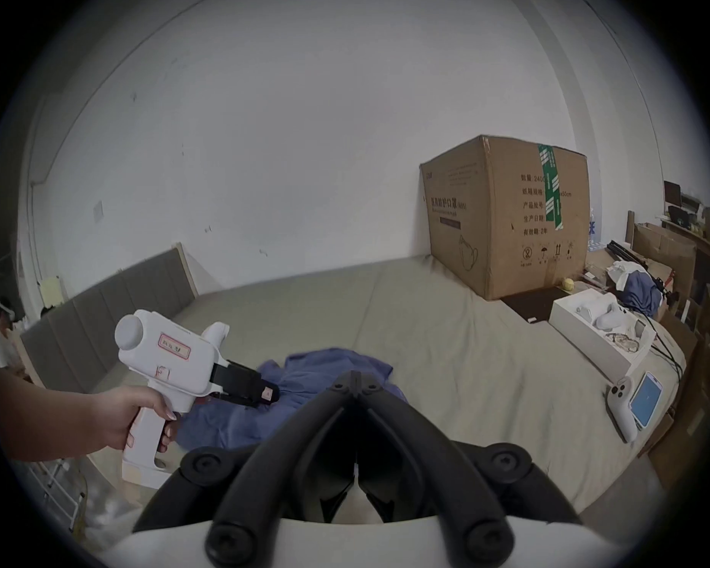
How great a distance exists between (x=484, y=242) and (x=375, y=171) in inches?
27.00

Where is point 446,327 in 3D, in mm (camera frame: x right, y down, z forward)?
(233, 111, 515)

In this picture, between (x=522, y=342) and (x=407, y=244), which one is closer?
(x=522, y=342)

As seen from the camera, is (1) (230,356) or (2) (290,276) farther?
(2) (290,276)

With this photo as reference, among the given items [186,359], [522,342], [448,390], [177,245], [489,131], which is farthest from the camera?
[177,245]

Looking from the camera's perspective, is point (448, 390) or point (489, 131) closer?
point (448, 390)

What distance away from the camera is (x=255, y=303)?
34.72 inches

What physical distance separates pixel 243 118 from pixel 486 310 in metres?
1.429

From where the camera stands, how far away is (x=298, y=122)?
2.924 ft

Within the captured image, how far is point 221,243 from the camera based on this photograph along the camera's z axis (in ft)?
3.654

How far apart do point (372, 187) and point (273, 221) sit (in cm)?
55.1

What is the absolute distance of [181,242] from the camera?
43.08 inches

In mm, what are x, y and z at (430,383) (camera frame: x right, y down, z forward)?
(141, 186, 363)

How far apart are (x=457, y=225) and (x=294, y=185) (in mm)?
808

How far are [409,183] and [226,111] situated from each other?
113.5cm

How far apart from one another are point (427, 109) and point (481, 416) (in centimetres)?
129.6

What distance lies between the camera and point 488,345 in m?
0.417

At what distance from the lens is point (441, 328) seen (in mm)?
515

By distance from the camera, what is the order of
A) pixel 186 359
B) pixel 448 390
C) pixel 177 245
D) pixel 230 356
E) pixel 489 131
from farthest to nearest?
pixel 177 245, pixel 489 131, pixel 230 356, pixel 448 390, pixel 186 359

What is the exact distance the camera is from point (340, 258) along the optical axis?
1.164 m

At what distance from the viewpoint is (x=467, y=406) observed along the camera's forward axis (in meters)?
0.295

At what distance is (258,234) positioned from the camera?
1.105m

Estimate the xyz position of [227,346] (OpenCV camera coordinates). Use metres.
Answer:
(-0.393, 0.195, 0.578)
